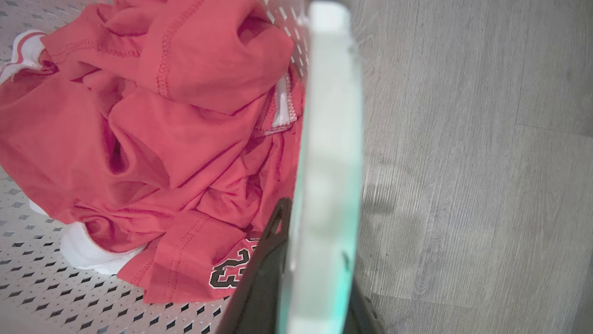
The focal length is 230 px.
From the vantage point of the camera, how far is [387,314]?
36.8 cm

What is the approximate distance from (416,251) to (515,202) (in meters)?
0.184

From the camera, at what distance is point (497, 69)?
1.224 feet

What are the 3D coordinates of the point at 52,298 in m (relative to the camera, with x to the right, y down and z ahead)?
(-0.169, 0.093, 0.149)

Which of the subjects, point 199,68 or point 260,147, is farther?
point 260,147

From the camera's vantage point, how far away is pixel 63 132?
0.151 metres

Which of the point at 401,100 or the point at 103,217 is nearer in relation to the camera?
the point at 103,217

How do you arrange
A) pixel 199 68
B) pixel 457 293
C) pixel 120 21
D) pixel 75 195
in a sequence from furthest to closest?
1. pixel 457 293
2. pixel 75 195
3. pixel 120 21
4. pixel 199 68

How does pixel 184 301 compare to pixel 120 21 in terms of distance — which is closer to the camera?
pixel 120 21

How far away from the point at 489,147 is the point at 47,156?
0.543m

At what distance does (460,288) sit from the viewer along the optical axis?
36.7cm

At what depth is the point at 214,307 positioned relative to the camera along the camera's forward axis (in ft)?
0.526

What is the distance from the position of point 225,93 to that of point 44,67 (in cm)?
14.0

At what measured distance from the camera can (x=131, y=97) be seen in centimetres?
14.0

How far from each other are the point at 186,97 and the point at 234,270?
0.121 meters

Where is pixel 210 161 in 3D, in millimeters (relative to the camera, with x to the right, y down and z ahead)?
(-55, -3, 150)

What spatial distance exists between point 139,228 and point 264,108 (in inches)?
5.07

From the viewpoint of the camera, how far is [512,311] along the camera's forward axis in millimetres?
360

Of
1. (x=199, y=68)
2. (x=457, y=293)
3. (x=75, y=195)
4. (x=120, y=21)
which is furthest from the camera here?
(x=457, y=293)

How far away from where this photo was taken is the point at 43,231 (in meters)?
0.181

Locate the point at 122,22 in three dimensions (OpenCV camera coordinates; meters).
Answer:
(-0.103, -0.086, 0.133)

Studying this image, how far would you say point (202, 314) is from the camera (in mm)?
156

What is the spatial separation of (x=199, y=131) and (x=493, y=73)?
48.0 cm
